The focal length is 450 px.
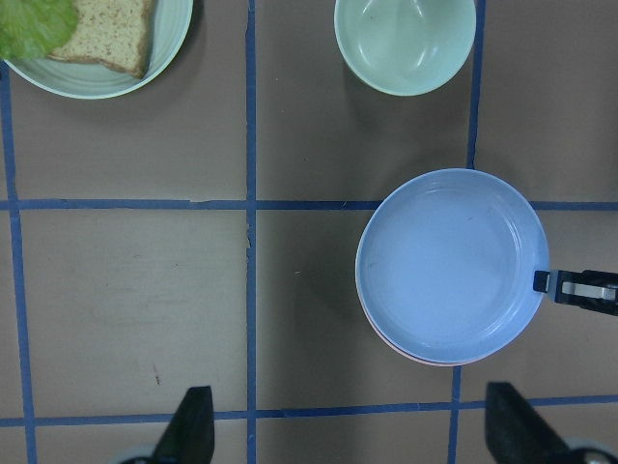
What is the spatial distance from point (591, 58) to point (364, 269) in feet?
1.140

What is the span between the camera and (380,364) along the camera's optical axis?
0.524m

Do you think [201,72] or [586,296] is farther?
[201,72]

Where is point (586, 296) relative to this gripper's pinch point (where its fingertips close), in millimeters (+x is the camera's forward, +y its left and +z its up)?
(204, -212, 5)

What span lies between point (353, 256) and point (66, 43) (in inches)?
14.13

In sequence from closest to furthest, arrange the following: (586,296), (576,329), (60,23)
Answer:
(586,296)
(60,23)
(576,329)

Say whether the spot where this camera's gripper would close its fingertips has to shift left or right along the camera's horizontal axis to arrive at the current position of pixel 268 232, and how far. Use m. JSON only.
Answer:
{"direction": "left", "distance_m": 0.061}

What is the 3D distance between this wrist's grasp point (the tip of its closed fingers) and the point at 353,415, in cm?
40.3

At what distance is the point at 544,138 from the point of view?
50.6 cm

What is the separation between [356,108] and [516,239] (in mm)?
227

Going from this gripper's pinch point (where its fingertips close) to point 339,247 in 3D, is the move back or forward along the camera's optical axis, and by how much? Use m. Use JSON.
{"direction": "forward", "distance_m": 0.340}

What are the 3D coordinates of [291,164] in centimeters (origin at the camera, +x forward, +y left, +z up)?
(48.3, 2.4, 7.2)

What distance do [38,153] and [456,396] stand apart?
54.1 centimetres

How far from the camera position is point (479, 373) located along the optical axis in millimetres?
538

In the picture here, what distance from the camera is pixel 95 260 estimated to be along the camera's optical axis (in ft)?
1.562

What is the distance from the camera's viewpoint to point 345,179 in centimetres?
49.1

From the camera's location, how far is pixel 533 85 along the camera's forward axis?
0.496m

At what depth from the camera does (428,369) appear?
1.743 ft

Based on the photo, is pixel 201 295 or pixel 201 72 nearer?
pixel 201 72

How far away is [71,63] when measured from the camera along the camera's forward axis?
438 mm

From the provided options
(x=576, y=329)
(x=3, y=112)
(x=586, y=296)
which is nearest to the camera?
(x=586, y=296)

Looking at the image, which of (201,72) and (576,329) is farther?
(576,329)

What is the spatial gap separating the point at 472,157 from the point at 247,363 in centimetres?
34.5

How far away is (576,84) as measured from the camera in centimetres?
50.0

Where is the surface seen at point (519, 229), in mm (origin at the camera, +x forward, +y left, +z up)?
(486, -225, 2)

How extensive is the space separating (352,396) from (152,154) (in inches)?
13.96

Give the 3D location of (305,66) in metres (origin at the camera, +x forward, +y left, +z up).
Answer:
(0.471, 0.008, 0.174)
